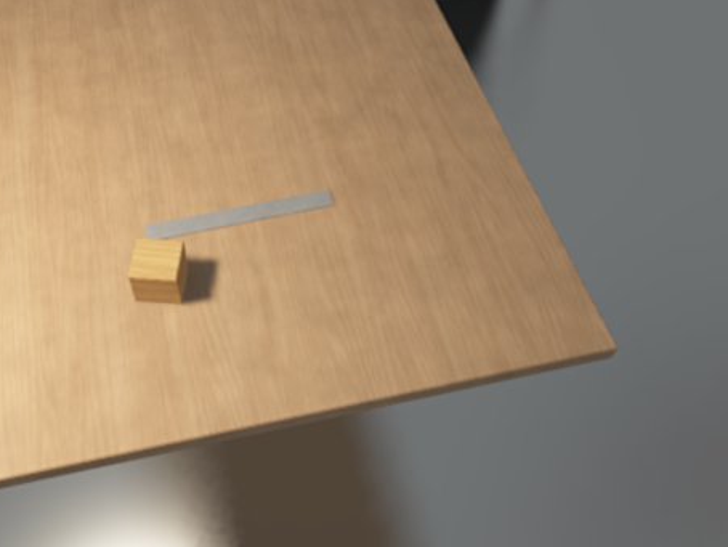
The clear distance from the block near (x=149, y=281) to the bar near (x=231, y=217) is 35 mm.
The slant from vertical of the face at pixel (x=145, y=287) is 0°.
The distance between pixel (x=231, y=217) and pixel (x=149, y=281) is 173 mm.
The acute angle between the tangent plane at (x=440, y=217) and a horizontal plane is 0°.
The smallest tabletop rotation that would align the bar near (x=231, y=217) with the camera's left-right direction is 17°.
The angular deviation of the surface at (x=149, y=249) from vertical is 90°.
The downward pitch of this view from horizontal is 56°.
